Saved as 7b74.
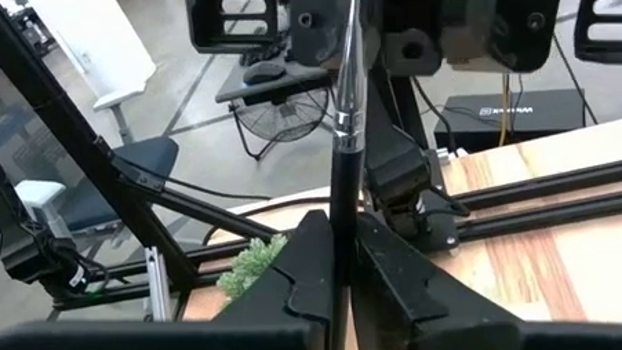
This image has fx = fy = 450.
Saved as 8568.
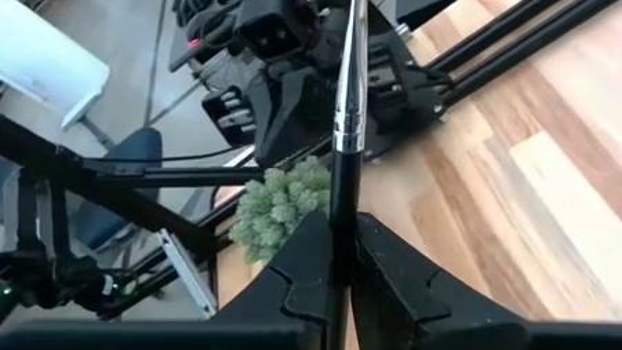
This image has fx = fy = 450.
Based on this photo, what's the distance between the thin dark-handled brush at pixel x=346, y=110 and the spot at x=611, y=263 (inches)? Roughly 16.1 inches.
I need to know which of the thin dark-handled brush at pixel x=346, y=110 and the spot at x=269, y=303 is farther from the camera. The thin dark-handled brush at pixel x=346, y=110.
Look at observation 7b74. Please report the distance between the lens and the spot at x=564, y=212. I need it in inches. Roughly 22.8 inches.
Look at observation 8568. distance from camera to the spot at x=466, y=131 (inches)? Roughly 22.0 inches.
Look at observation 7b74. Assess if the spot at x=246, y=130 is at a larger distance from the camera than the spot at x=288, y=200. Yes.
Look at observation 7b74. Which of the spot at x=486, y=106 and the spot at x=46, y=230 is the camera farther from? The spot at x=486, y=106.
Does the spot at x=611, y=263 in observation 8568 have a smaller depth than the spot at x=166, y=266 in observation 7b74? Yes.
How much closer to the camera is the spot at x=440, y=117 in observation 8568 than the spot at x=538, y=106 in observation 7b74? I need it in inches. 41.5 inches.
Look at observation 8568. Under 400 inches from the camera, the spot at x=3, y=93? Yes.
